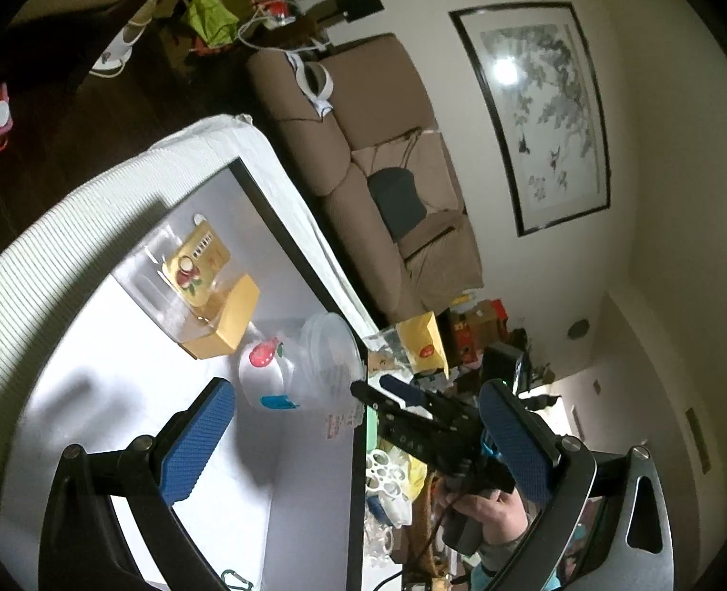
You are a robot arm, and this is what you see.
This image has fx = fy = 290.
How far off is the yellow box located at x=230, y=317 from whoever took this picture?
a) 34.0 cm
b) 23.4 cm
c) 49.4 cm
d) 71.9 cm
b) 23.4 cm
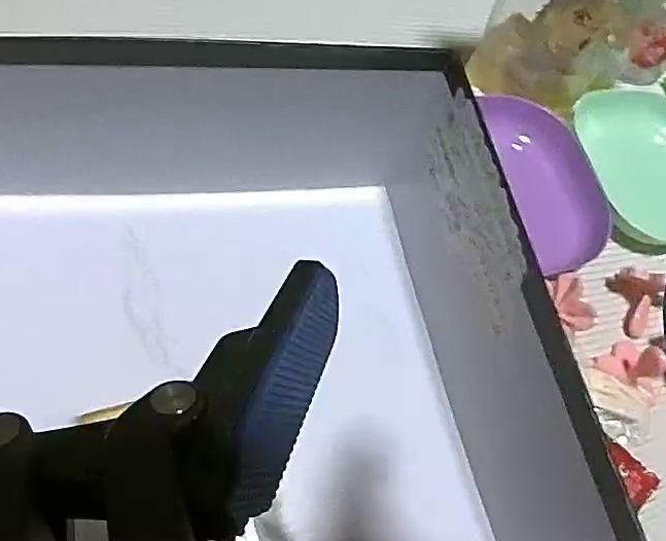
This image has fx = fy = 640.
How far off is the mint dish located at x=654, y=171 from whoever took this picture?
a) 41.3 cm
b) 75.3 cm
a) 41.3 cm
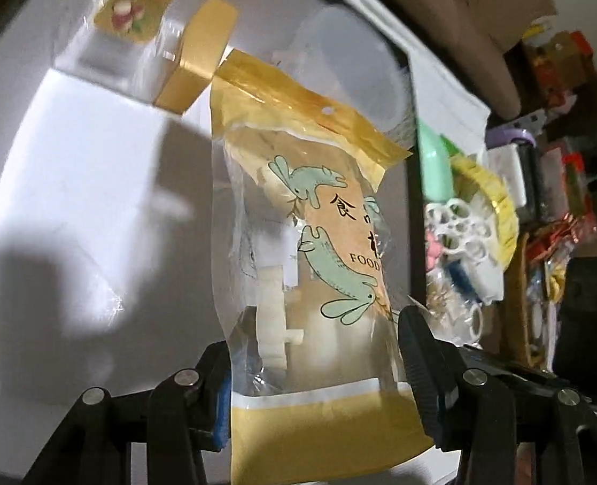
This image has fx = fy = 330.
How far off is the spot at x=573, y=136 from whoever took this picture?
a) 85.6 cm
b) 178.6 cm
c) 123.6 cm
b) 178.6 cm
